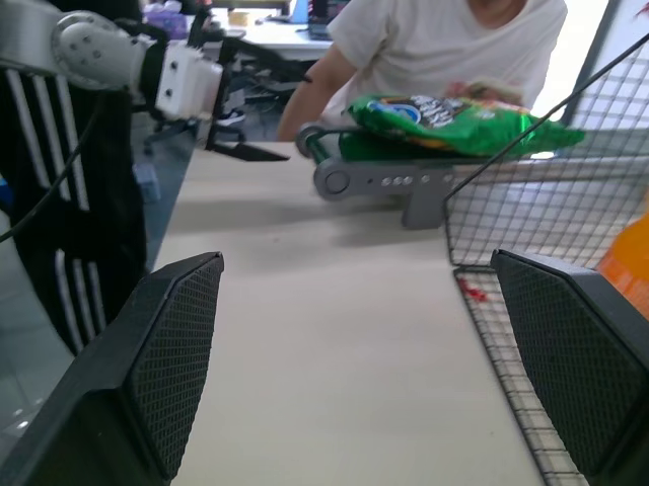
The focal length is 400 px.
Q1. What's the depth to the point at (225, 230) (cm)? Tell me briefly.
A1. That's 39.6 cm.

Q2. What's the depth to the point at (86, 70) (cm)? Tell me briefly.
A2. That's 32.9 cm.

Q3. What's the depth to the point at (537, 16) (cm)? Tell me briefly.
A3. That's 78.1 cm.

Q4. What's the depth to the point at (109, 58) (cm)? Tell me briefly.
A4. That's 32.5 cm.

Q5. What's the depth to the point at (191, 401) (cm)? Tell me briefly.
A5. That's 7.5 cm.

